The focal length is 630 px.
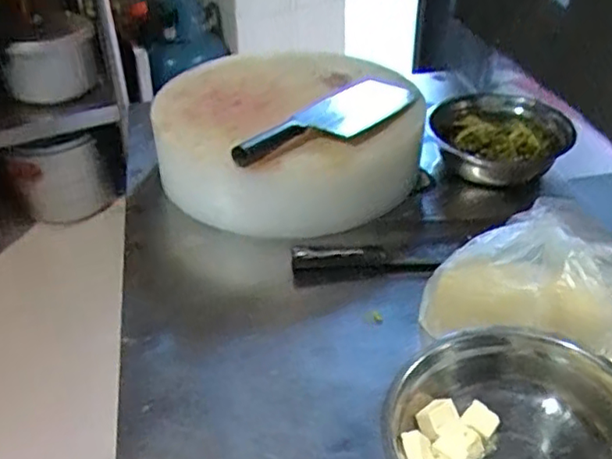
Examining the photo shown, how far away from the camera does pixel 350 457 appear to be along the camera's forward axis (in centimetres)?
54.0

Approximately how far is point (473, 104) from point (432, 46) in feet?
1.180

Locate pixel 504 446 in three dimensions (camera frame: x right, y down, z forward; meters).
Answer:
(0.170, 0.186, 0.538)

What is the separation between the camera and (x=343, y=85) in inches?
36.32

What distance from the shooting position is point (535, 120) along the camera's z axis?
0.919 metres

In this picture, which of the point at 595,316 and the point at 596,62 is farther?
the point at 596,62

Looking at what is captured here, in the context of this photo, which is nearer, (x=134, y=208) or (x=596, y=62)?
(x=134, y=208)

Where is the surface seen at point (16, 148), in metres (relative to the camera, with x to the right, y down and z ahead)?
(-0.893, -0.250, 1.938)

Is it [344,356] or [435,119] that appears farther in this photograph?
[435,119]

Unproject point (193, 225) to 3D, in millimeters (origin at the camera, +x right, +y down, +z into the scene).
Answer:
(-140, -4, 785)

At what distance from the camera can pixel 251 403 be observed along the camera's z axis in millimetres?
593

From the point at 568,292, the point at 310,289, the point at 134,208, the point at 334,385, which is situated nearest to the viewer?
the point at 568,292

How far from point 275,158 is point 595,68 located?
1.732 feet

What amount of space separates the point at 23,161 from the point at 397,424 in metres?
1.837

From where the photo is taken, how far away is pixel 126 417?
0.574m

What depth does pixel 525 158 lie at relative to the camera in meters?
0.899

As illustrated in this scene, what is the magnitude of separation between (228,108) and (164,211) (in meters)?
0.160

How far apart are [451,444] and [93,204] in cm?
195.3

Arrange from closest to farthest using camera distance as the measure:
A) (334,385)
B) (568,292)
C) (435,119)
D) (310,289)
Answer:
1. (568,292)
2. (334,385)
3. (310,289)
4. (435,119)

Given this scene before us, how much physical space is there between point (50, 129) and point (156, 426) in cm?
162.1

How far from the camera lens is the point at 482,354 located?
0.562 meters

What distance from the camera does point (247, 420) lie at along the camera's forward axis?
0.577 meters

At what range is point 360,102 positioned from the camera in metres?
0.862
